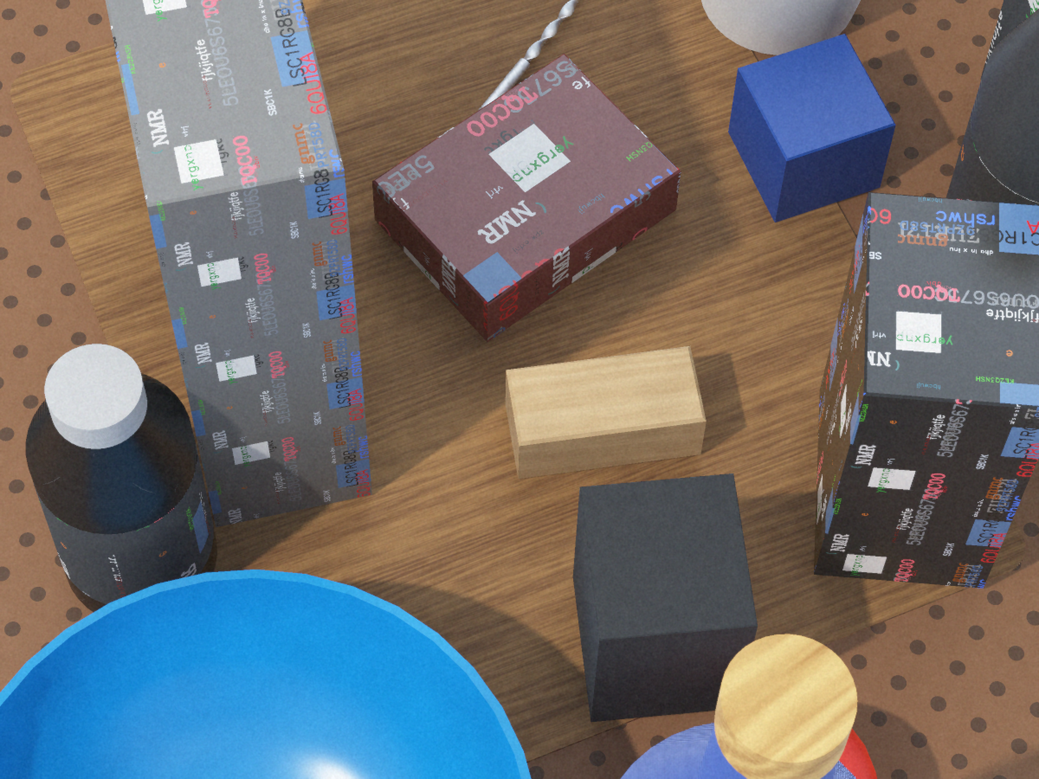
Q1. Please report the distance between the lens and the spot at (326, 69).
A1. Estimated at 1007 mm.

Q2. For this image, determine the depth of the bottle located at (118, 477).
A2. Depth: 812 mm.

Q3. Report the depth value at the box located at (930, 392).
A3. 789 mm or so.

